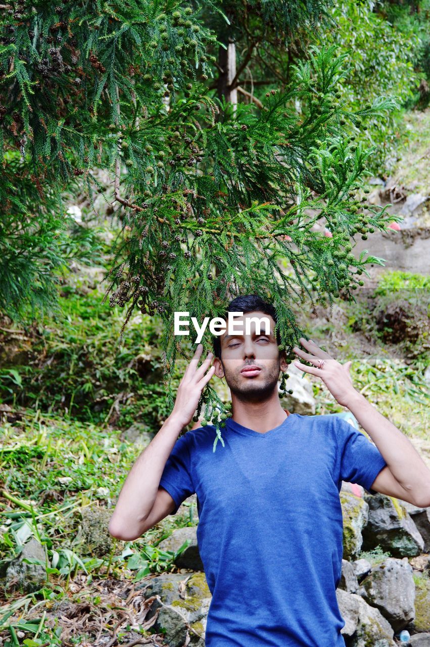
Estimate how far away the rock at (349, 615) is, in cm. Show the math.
Edge pixels: (342, 589), (348, 637)
Real span ≈ 29.7 cm
Span in pixels = sqrt((348 - 342)^2 + (637 - 589)^2) = 48 px
Focal length ≈ 570 px
Distance from the camera = focal length * real span / span in pixels = 570 * 29.7 / 48 = 352.7 cm
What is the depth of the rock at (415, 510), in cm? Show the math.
Edge pixels: (402, 504), (429, 509)
Real span ≈ 26.1 cm
Span in pixels = sqrt((429 - 402)^2 + (509 - 504)^2) = 27 px
Distance from the camera = focal length * real span / span in pixels = 570 * 26.1 / 27 = 551.0 cm
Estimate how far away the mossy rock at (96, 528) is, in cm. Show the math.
Edge pixels: (94, 506), (94, 556)
Real span ≈ 35.9 cm
Span in pixels = 556 - 506 = 50 px
Distance from the camera = focal length * real span / span in pixels = 570 * 35.9 / 50 = 409.3 cm
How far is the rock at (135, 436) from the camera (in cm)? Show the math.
Edge pixels: (124, 430), (150, 441)
Real span ≈ 29.7 cm
Span in pixels = sqrt((150 - 124)^2 + (441 - 430)^2) = 28 px
Distance from the camera = focal length * real span / span in pixels = 570 * 29.7 / 28 = 604.6 cm
